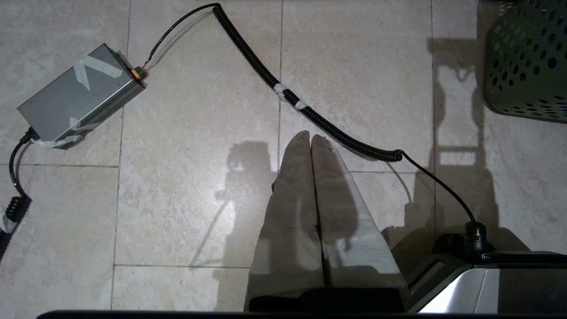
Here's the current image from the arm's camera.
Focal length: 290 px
Q: Using depth, how far is the spot at x=234, y=227 from the spot at x=168, y=263?
(A) 7.2 cm
(B) 15.3 cm
A: B
Q: Between the spot at x=159, y=246 and the spot at x=434, y=133, what's the distance?
(A) 62.3 cm
(B) 32.2 cm
A: A
Q: Estimate how far from the lens the spot at x=159, y=246 is.
(A) 6.4 cm
(B) 59.3 cm
(C) 28.2 cm
(D) 13.5 cm
A: B
Q: What's the distance between the spot at x=26, y=137 and the spot at x=204, y=208?
(A) 54.7 cm
(B) 38.7 cm
A: B
Q: Can you tell how far the spot at x=234, y=227 is from the camera?
(A) 147.9 cm
(B) 93.9 cm
(C) 232.8 cm
(D) 59.6 cm
A: D
Q: Work out how far the spot at x=434, y=133 is from the camera's viewpoint.
(A) 9.8 cm
(B) 61.4 cm
(C) 33.3 cm
(D) 18.0 cm
A: B
Q: The spot at x=26, y=137 — depth?
(A) 33.7 cm
(B) 58.4 cm
A: B
